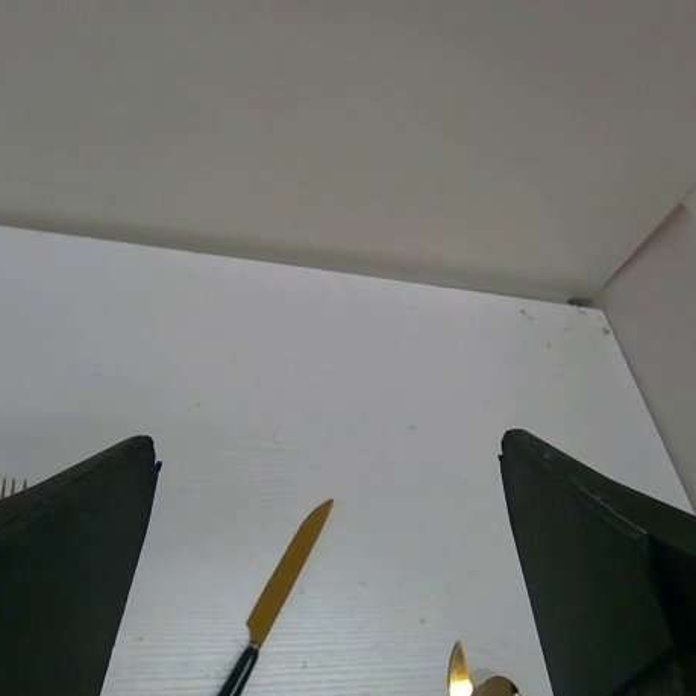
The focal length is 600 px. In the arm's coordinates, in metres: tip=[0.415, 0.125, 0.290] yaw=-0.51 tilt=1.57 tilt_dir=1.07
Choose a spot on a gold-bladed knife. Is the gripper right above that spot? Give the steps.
Gold-bladed knife: at (278, 583)
Going straight down, the gripper lands at: (218, 685)
Gap right in the image ≈ 0.031 m
Gap up in the image ≈ 0.062 m
Image right, in the arm's axes = (cos(yaw), sin(yaw)) = (cos(-0.51), sin(-0.51)) = (0.873, -0.488)
Image up, in the arm's axes = (-sin(yaw), cos(yaw)) = (0.488, 0.873)
Move = gap right · image right + gap up · image up = 0.031 · (0.873, -0.488) + 0.062 · (0.488, 0.873) = (0.057, 0.039) m
Target = tip + move = (0.415, 0.125) + (0.057, 0.039) = (0.472, 0.164) m
Length of the move = √(0.057² + 0.039²) = 0.069 m
Lined up (within 0.02 m)? 0.069 ≥ 0.02, so no
